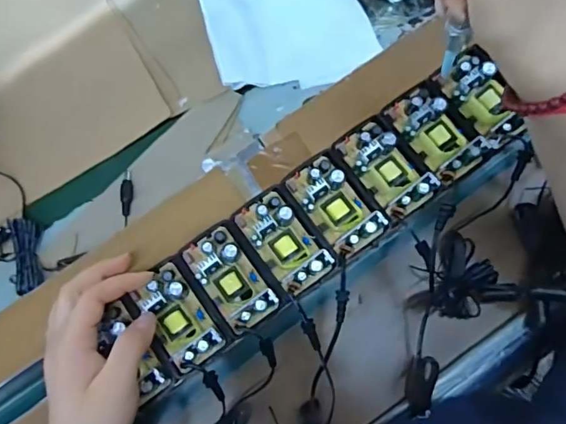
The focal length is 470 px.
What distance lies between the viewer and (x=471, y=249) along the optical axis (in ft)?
1.369

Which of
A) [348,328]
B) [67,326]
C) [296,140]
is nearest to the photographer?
[67,326]

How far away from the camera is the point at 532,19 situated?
0.807 ft

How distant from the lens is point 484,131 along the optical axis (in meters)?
0.379

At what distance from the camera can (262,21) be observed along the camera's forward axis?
45.0 centimetres

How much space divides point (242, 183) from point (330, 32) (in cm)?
18.4

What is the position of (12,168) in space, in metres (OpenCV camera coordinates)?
(-0.248, -0.039, 0.418)

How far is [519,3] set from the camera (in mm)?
240

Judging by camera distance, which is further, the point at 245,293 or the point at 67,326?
the point at 245,293

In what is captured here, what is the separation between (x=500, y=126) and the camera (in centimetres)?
37.2

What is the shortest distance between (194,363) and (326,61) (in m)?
0.301

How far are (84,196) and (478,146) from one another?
339 mm

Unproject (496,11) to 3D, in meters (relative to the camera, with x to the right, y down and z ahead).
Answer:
(0.106, -0.100, 0.246)

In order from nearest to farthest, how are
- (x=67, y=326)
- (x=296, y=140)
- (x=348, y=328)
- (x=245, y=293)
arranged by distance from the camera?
(x=67, y=326), (x=245, y=293), (x=296, y=140), (x=348, y=328)

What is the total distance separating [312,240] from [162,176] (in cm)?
15.6

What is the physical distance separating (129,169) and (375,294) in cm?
25.1

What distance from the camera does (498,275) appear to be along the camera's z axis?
0.413 m

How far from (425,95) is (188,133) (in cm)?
20.4

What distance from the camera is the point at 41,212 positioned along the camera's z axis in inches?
16.54

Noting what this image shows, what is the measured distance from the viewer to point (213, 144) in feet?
1.428

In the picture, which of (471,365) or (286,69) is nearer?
(471,365)

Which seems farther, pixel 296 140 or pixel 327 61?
pixel 327 61

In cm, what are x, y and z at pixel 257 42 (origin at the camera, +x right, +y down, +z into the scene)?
(-2.5, -15.8, 44.7)
